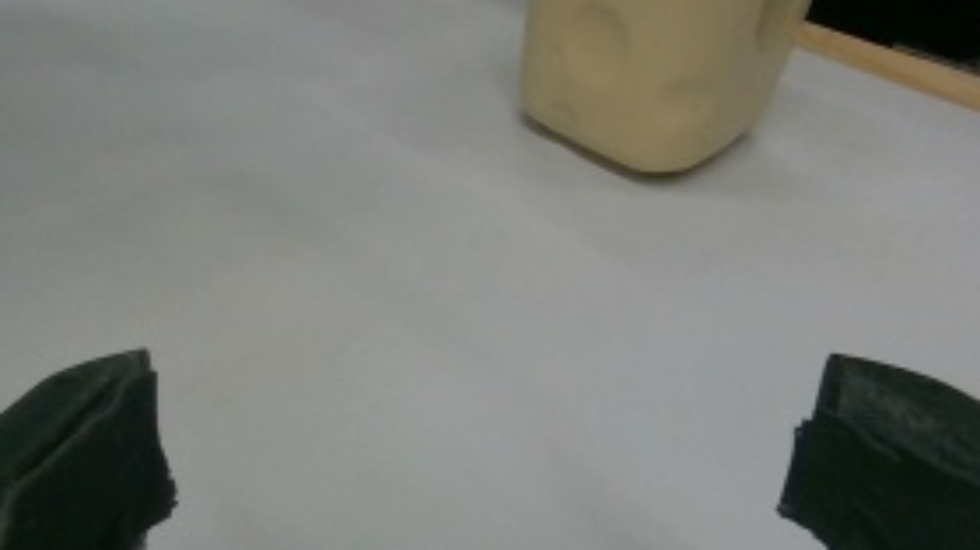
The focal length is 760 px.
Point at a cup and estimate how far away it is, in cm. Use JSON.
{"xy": [659, 36], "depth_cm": 25.2}
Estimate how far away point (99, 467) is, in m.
0.08
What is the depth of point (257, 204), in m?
0.27
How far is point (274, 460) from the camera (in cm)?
19.4
